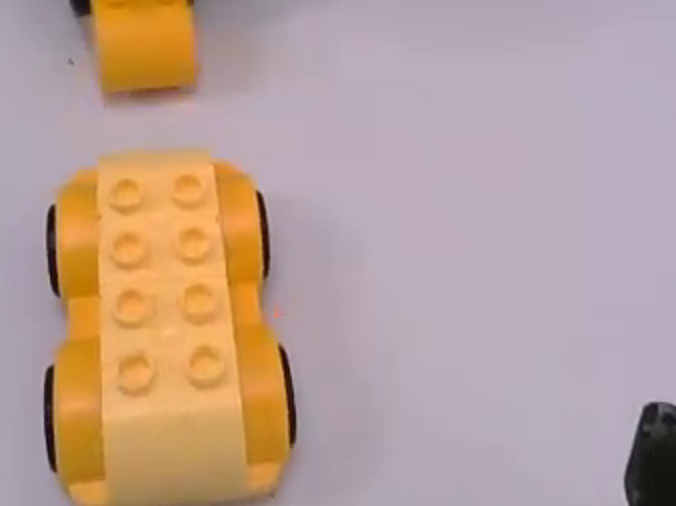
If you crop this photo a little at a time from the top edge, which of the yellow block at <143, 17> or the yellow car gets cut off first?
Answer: the yellow block
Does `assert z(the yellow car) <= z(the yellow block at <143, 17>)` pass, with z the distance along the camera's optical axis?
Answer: yes
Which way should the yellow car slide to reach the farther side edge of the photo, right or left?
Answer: right
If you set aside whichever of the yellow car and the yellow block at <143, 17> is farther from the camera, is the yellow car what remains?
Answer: yes
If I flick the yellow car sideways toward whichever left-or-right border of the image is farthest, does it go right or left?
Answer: right
